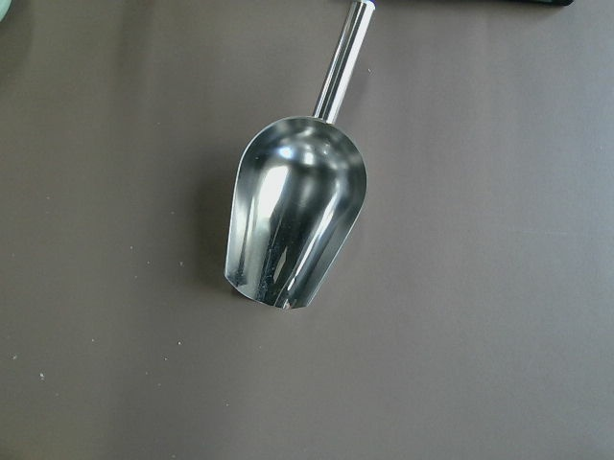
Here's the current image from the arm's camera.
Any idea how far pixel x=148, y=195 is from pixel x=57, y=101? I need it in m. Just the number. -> 0.115
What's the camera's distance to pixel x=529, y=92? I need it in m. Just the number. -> 0.370
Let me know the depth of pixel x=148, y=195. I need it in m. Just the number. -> 0.367
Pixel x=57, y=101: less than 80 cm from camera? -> yes
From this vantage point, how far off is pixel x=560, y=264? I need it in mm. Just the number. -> 354
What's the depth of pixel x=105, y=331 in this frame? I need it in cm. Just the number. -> 35.5
